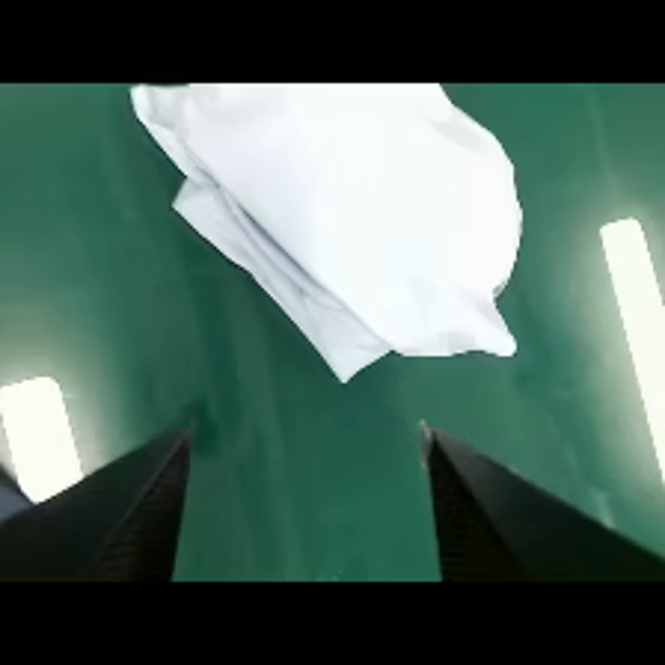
[INFO] farther one between the surface at x=209, y=467 and the surface at x=660, y=494: The surface at x=660, y=494.
[INFO] depth at the surface at x=161, y=408: 41.8 cm.
[INFO] nearer the camera, the surface at x=568, y=268 or the surface at x=81, y=378: The surface at x=81, y=378.
[INFO] camera-to-surface at x=75, y=399 distance: 40.8 cm.
[INFO] the surface at x=568, y=268–the surface at x=75, y=399 distance: 33.4 cm.
[INFO] the surface at x=660, y=494 distance from the surface at x=161, y=408: 33.6 cm.
[INFO] sensor-to-surface at x=43, y=206 distance: 42.3 cm.
